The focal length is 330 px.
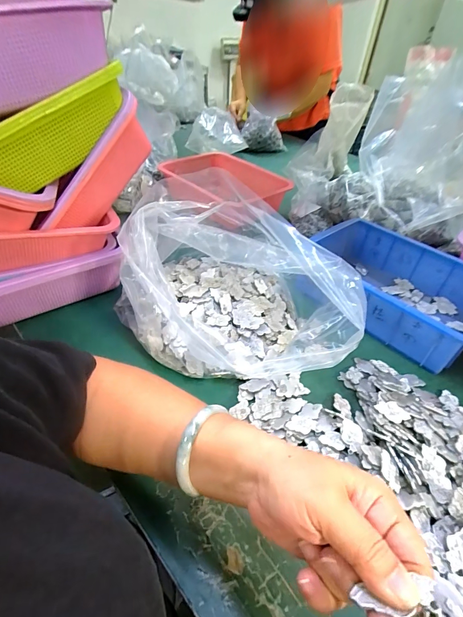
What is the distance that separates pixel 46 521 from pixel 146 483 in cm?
19.1

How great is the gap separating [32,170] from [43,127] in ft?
0.179

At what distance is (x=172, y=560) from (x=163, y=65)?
1508mm

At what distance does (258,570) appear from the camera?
0.287 meters

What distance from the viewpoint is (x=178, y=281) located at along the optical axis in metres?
0.509

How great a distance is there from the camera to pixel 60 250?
1.512ft

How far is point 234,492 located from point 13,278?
0.404 metres

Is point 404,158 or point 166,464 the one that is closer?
point 166,464

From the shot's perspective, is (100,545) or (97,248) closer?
(100,545)

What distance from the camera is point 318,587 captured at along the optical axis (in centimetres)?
17.7

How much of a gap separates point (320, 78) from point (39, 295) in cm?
119.9

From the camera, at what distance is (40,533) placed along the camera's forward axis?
15.5 centimetres

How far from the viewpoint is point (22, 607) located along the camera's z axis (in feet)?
0.443

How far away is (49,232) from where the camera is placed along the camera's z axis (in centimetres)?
42.8

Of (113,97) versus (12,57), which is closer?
(12,57)

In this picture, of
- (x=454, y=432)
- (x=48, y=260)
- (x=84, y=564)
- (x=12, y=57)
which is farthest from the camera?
(x=48, y=260)

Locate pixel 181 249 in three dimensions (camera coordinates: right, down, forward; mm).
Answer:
(-90, -107, 591)

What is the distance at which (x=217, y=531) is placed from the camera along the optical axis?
308 millimetres

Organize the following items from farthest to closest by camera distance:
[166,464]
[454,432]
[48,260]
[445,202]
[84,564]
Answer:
[445,202] > [48,260] > [454,432] > [166,464] > [84,564]

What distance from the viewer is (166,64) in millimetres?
1220

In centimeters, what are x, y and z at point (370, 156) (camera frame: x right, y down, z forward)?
(31.0, -34.0, 73.8)

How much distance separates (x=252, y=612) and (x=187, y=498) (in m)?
0.106

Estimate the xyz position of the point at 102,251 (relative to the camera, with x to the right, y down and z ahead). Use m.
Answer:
(-0.195, -0.086, 0.498)
